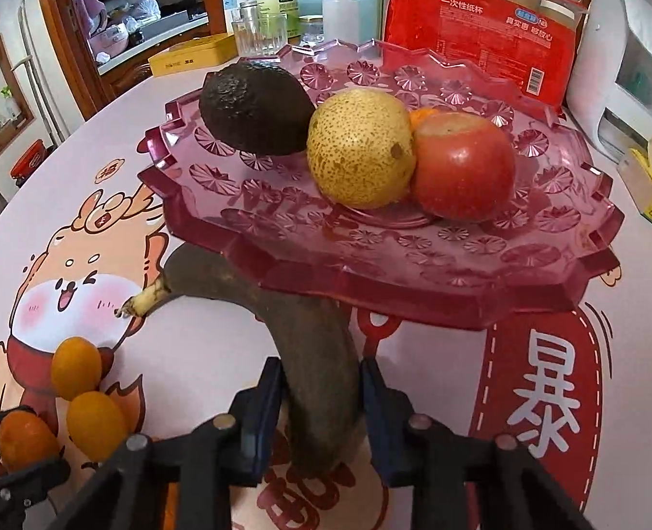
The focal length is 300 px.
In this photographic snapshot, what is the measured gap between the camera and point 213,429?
0.228ft

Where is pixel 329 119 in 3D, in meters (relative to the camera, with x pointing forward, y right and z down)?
(0.134, 0.002, -0.073)

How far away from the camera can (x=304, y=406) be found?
0.096m

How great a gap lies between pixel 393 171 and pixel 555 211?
0.097 meters

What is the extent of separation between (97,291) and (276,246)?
0.156 meters

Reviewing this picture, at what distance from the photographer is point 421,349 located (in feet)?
0.432

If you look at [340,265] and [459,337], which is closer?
[340,265]

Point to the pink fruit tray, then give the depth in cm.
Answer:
(416,290), 7.1 cm

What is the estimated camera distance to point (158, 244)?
0.573ft

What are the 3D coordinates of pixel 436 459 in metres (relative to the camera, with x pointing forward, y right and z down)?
(0.059, 0.029, 0.048)

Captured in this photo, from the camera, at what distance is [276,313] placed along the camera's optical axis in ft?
0.371

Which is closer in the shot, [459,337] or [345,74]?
[459,337]

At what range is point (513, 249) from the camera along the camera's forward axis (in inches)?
4.72

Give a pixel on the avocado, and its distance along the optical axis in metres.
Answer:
[254, 108], 0.137 metres

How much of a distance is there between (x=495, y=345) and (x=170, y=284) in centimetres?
17.4

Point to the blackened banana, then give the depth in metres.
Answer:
(315, 367), 0.101 metres

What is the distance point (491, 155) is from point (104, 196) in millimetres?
302

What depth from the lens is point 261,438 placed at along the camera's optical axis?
71 mm

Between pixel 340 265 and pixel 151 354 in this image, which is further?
pixel 151 354

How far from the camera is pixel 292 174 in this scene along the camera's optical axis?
192 mm
